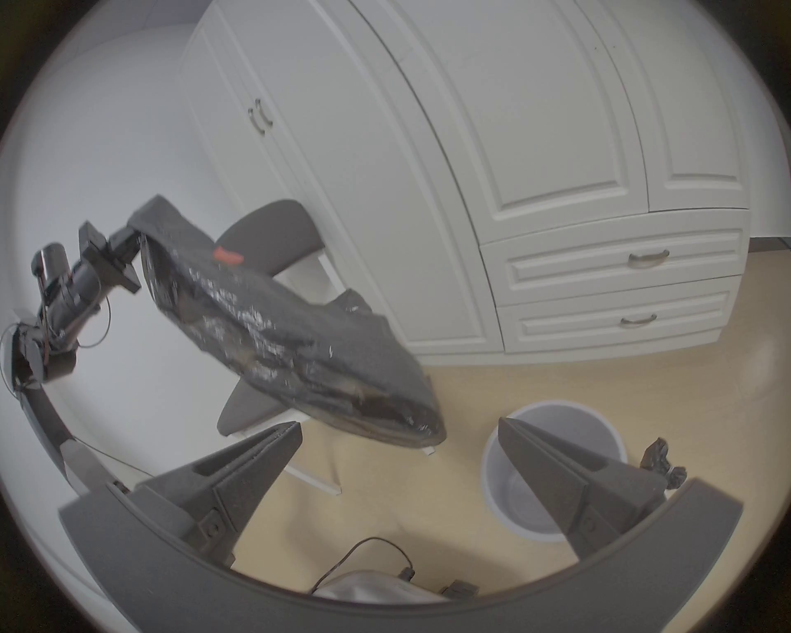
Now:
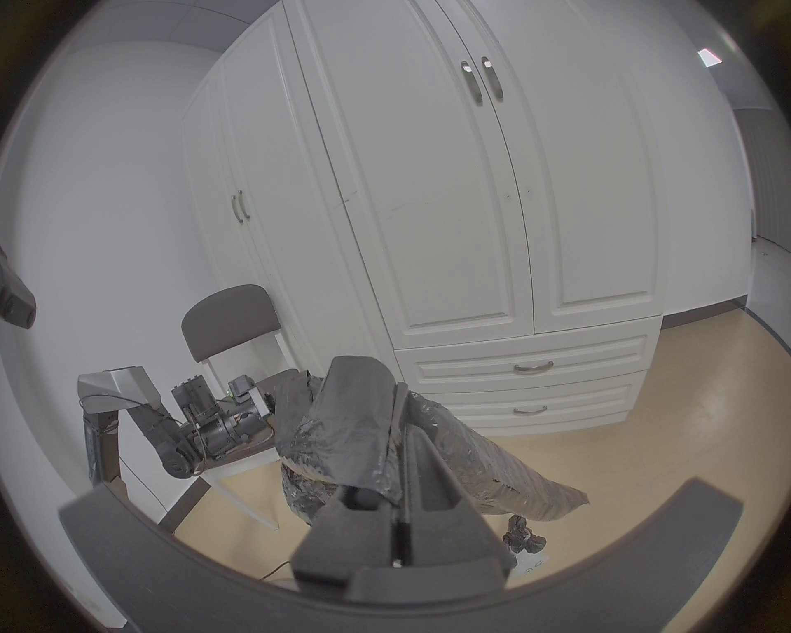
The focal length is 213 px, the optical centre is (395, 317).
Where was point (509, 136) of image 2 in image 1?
out of view
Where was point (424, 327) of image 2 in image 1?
[522, 205]
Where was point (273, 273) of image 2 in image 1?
[309, 179]
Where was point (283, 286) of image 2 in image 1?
[323, 192]
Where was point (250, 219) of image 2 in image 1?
[273, 125]
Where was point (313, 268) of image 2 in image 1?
[363, 154]
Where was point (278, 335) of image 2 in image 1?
[322, 256]
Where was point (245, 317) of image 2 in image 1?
[280, 239]
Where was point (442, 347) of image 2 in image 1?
[544, 233]
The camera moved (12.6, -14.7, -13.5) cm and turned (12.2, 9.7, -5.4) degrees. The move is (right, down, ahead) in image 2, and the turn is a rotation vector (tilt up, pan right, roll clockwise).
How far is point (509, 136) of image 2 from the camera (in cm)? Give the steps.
Match in image 1: out of view, so can't triangulate
Depth by eye ≈ 31.8 cm
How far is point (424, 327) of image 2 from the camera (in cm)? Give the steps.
Match in image 1: (522, 205)
Lens distortion: too large to triangulate
Depth by eye ≈ 58.1 cm
